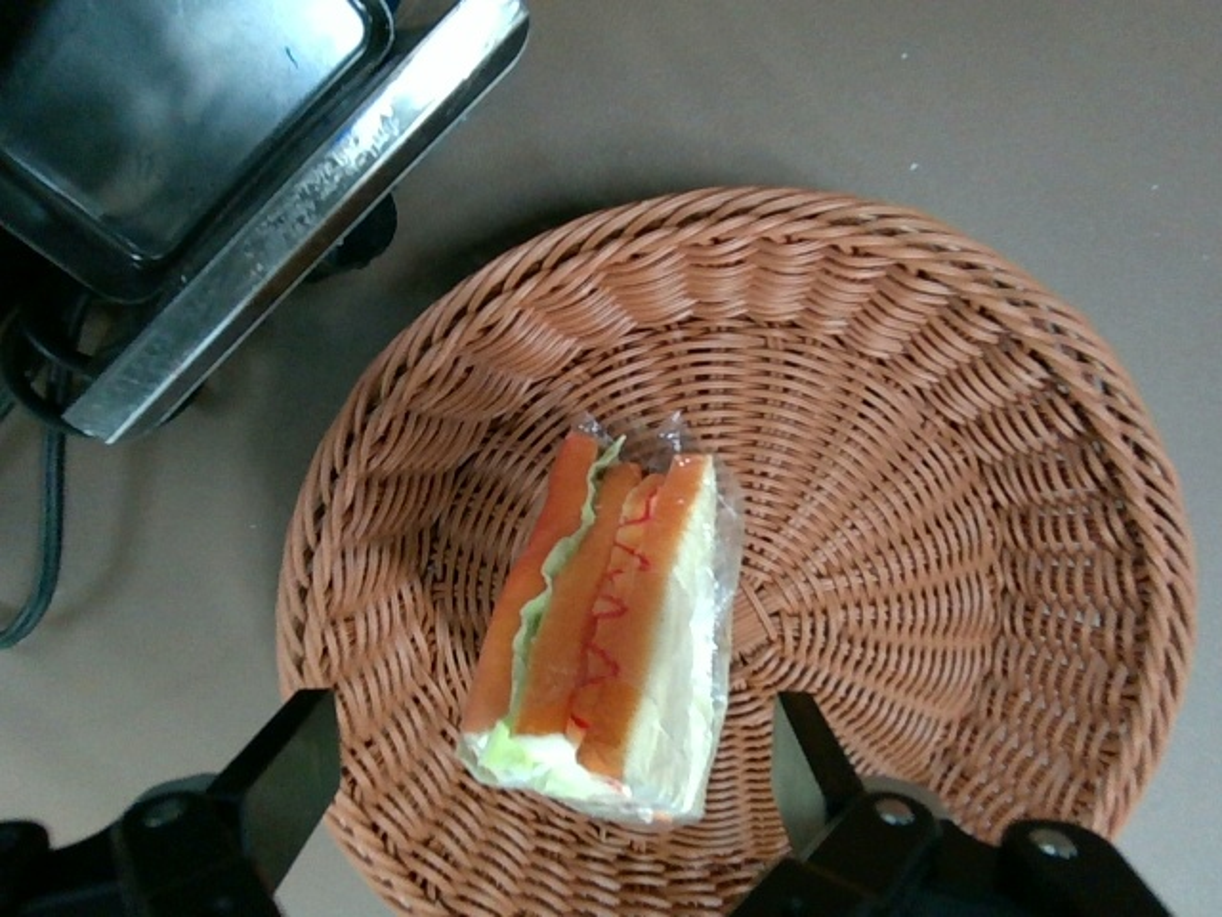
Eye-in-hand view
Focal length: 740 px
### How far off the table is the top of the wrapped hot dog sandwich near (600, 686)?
Roughly 135 mm

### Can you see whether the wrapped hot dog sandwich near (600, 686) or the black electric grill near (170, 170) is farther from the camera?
The black electric grill

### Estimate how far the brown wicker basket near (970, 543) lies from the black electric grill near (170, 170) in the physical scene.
Roughly 287 mm

